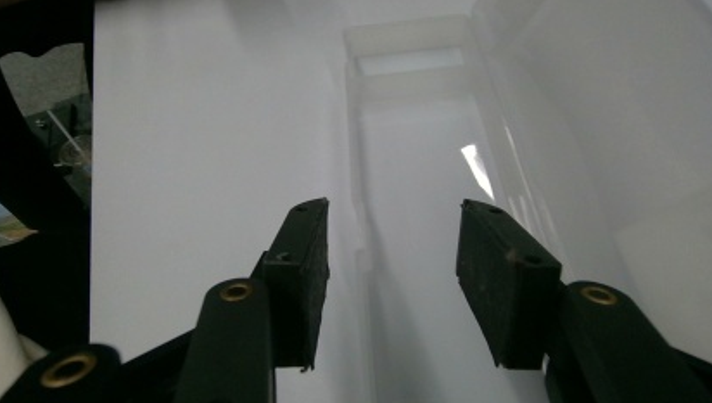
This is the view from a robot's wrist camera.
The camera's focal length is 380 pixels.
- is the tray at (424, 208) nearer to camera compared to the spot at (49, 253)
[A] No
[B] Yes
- [B] Yes
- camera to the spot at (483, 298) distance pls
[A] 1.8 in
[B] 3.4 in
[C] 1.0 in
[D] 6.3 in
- [B] 3.4 in
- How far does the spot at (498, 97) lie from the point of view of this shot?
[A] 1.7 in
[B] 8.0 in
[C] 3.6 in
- [B] 8.0 in
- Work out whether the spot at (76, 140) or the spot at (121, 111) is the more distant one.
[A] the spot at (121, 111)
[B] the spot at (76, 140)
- [B] the spot at (76, 140)
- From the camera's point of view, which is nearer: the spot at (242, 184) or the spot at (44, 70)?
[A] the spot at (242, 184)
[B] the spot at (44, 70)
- [A] the spot at (242, 184)
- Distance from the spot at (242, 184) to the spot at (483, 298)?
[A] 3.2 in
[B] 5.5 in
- [B] 5.5 in
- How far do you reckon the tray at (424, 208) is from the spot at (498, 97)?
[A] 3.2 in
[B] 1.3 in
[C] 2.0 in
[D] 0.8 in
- [A] 3.2 in
